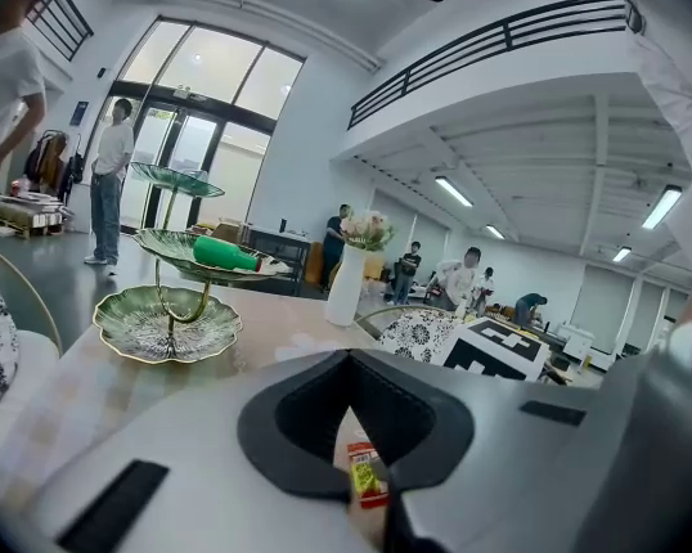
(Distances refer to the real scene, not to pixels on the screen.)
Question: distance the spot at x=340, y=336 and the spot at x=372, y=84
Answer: approx. 489 cm

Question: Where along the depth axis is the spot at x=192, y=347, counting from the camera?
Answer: approx. 24 cm

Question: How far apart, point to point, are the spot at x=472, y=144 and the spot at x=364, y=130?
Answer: approx. 158 cm

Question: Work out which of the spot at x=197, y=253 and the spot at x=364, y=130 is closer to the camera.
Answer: the spot at x=197, y=253

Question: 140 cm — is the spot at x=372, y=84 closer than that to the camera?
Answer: no

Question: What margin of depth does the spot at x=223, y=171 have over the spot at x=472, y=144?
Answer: approx. 87 cm

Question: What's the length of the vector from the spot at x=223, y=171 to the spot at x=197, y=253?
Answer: approx. 379 cm

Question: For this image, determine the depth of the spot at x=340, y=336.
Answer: approx. 51 cm

